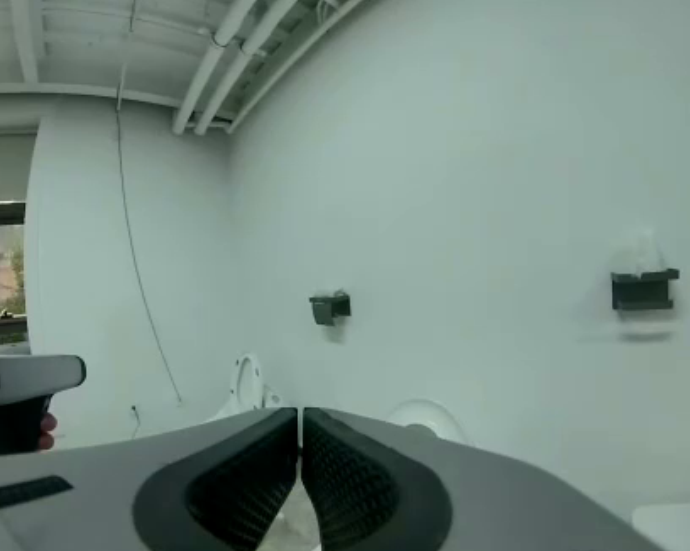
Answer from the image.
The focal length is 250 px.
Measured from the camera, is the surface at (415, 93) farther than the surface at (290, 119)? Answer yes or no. No.
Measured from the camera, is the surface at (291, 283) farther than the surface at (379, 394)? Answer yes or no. Yes.
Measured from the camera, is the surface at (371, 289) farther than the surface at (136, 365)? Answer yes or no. No.
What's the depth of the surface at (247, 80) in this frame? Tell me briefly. 1.74 metres, roughly.
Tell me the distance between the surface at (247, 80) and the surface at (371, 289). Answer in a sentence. I'd say 2.00 metres.
